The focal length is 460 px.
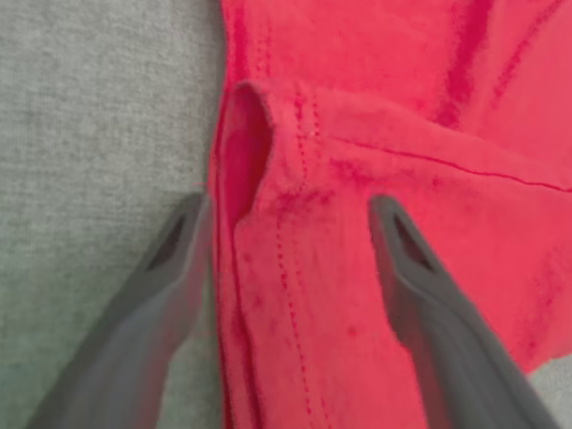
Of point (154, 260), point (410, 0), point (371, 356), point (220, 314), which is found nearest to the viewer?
point (154, 260)

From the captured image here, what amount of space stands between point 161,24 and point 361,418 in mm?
115

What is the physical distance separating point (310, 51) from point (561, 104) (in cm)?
16.1

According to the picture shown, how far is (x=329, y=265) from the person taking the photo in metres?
0.126

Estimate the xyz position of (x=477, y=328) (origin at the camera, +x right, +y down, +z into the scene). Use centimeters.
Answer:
(3.0, 1.8, 7.1)

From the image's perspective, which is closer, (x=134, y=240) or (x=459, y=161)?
(x=134, y=240)

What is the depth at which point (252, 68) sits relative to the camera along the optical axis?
0.120 m

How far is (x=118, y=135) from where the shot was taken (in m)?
0.104

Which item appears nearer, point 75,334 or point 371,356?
point 75,334

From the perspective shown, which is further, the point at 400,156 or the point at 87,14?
the point at 400,156

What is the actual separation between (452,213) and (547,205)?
0.195 feet

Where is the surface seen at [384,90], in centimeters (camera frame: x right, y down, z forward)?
(3.3, -4.2, 15.1)

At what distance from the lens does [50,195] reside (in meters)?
0.095

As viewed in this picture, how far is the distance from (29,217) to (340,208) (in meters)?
0.075

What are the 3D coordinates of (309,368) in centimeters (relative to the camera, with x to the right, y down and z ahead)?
(0.6, 3.8, 11.7)

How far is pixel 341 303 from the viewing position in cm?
12.7

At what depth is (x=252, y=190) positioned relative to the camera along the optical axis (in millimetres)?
116

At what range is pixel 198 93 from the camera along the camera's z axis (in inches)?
4.54

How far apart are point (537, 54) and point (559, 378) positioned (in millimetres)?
150

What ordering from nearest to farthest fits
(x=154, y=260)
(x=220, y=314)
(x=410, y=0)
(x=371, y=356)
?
(x=154, y=260) → (x=220, y=314) → (x=371, y=356) → (x=410, y=0)

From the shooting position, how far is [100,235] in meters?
0.100

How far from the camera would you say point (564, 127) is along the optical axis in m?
0.221

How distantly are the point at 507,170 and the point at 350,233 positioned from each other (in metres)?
0.074
